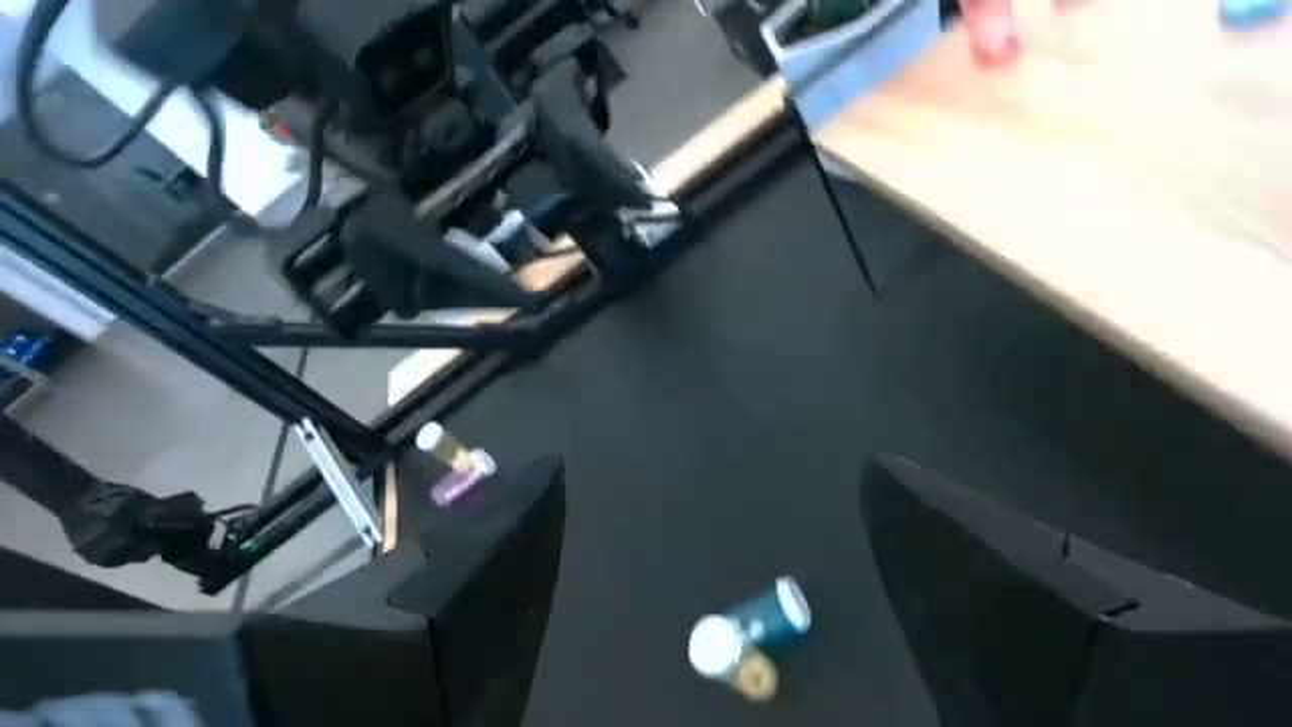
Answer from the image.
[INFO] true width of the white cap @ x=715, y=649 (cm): 2.9
